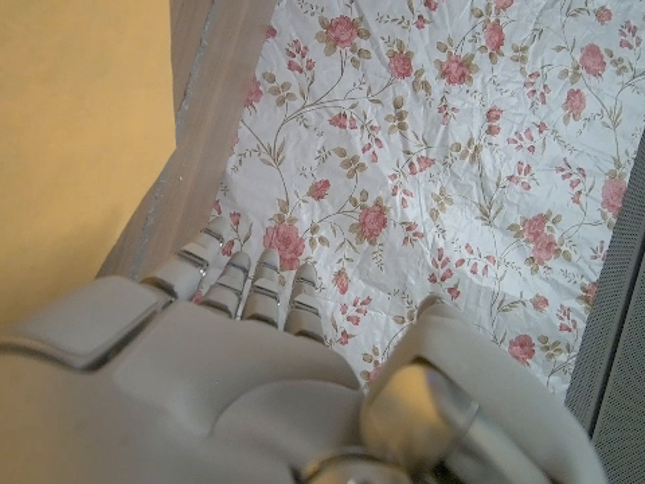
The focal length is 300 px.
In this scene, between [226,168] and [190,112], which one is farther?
[226,168]

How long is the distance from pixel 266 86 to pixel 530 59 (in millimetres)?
546

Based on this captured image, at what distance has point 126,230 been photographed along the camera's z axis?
21.8 centimetres

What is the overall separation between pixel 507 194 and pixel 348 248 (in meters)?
0.350

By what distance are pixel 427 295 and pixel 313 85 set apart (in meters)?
0.436

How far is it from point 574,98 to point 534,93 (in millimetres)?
95

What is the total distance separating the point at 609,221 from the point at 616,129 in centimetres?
18.1

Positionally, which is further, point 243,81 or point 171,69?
point 243,81

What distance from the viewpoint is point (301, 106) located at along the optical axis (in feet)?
1.856

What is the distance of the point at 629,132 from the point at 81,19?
0.982 meters

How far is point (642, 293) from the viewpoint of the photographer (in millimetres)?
1271

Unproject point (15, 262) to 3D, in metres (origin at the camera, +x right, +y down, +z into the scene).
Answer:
(-0.134, 0.008, 0.116)

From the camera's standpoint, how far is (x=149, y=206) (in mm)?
248

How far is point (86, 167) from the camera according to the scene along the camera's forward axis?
145 millimetres

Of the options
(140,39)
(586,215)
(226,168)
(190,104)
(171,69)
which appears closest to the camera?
(140,39)

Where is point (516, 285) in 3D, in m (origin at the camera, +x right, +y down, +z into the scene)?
(0.397, 0.085, 0.669)

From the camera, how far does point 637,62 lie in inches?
29.09

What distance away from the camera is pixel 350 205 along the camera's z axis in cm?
59.0

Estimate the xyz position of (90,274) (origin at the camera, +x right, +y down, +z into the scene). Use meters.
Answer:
(-0.154, 0.020, 0.180)

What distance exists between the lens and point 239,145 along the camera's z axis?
53.6cm

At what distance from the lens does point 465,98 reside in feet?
2.114

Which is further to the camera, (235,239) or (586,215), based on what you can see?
(586,215)

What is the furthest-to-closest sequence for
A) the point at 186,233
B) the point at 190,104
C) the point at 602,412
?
the point at 602,412
the point at 186,233
the point at 190,104
